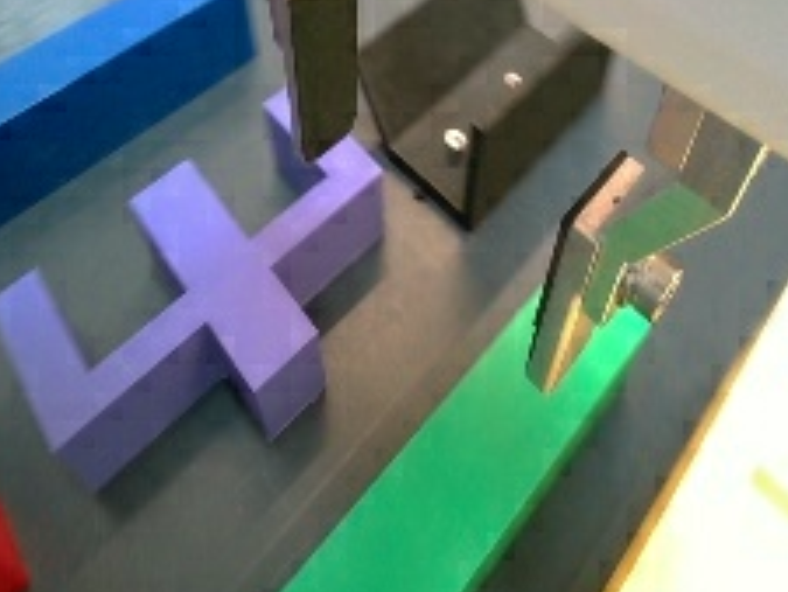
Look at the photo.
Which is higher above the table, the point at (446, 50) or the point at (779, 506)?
the point at (779, 506)
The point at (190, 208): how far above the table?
3.0 centimeters
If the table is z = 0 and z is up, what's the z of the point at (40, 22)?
2.2 centimeters
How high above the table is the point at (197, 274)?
3.0 centimeters
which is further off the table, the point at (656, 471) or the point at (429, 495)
the point at (429, 495)
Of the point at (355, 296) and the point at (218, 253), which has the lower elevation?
the point at (355, 296)
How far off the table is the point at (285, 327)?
3.0 centimeters
